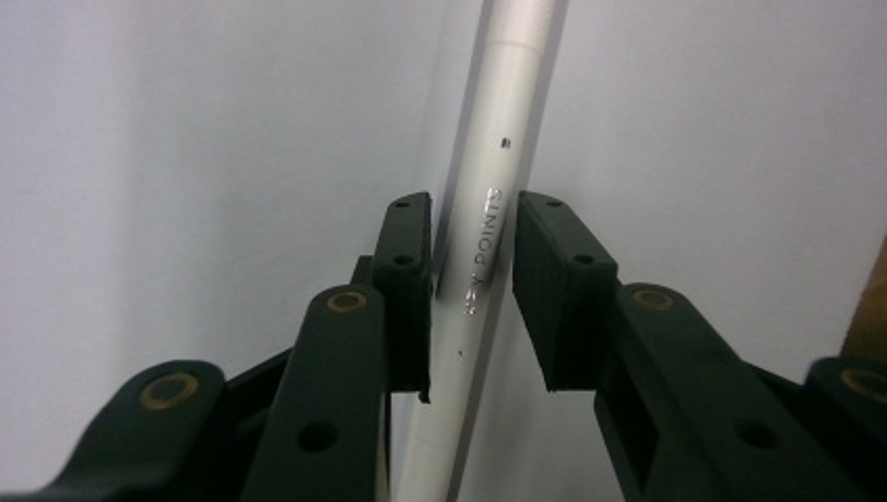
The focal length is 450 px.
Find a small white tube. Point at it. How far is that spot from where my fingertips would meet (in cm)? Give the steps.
Where the fingertips would meet: at (484, 277), depth: about 11.2 cm
Small white tube: at (519, 30), depth: about 9.4 cm
Ahead = object depth - fingertip depth = 9.4 - 11.2 = -1.8 cm
Right of the fingertips: about 0.6 cm
Down from the fingertips: about -5.2 cm
Straight-line distance = sqrt(ahead^2 + right^2 + down^2) = sqrt((-1.8)^2 + 0.6^2 + (-5.2)^2) = 5.5 cm
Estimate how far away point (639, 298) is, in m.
0.063
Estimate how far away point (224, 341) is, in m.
0.122
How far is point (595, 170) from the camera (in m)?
0.108
